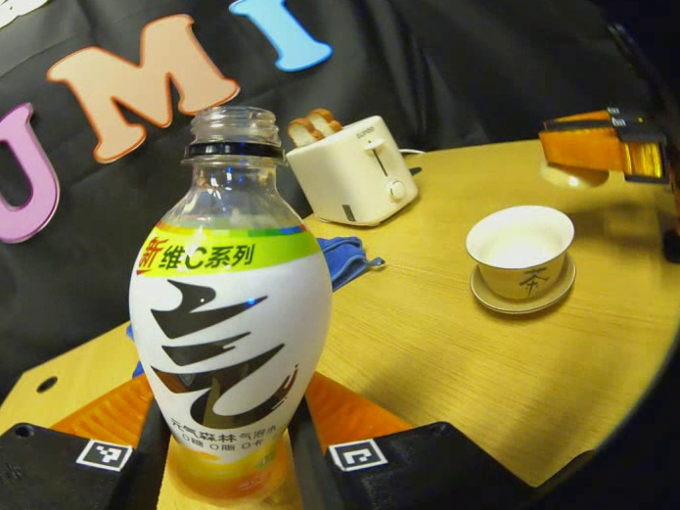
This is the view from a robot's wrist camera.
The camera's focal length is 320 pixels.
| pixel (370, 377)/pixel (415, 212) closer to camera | pixel (370, 377) |
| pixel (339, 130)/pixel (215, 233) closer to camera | pixel (215, 233) |
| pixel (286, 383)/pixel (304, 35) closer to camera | pixel (286, 383) |
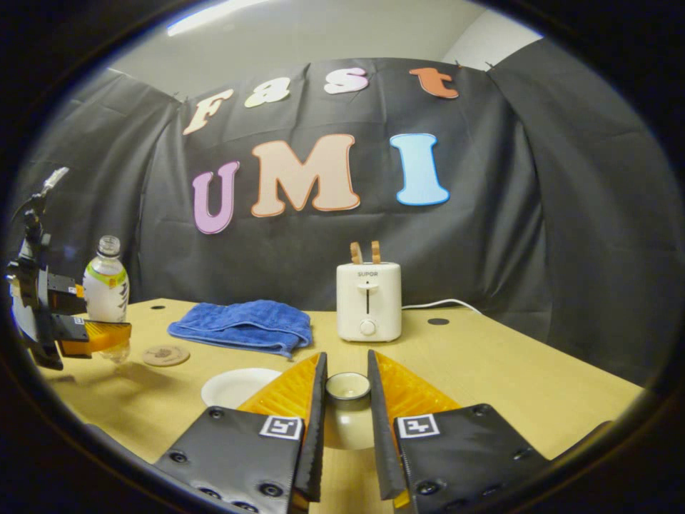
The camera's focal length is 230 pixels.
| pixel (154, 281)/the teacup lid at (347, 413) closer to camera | the teacup lid at (347, 413) |
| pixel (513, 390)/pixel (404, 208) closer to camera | pixel (513, 390) |
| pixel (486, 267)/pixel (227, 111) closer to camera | pixel (486, 267) |
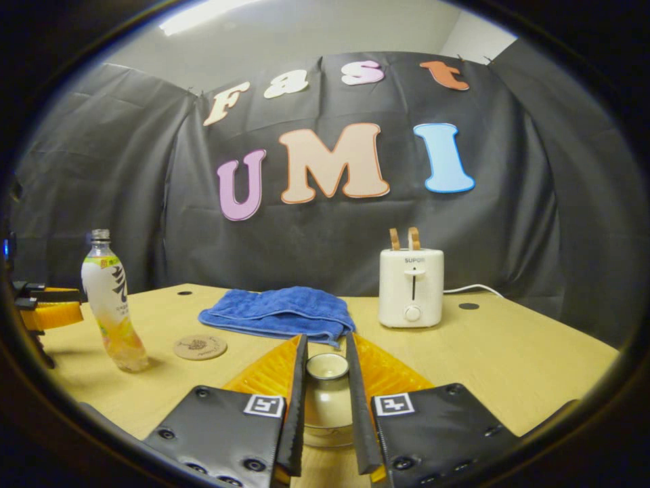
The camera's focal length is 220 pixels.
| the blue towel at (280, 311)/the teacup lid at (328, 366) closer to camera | the teacup lid |
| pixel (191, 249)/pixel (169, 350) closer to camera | pixel (169, 350) |
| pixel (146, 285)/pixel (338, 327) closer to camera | pixel (338, 327) |
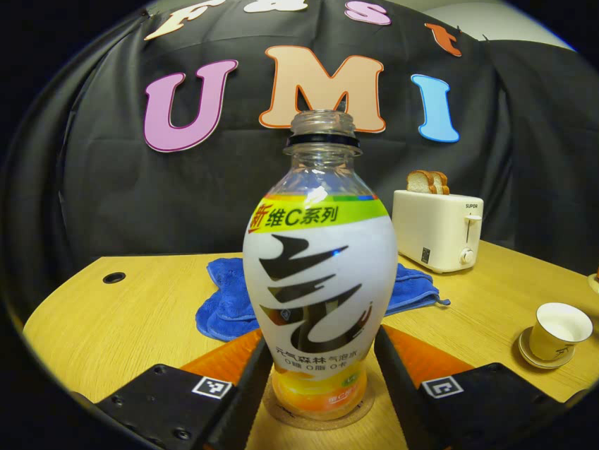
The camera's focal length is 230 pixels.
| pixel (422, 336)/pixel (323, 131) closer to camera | pixel (323, 131) |
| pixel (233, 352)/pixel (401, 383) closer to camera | pixel (401, 383) |
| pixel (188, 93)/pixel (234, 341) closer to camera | pixel (234, 341) |
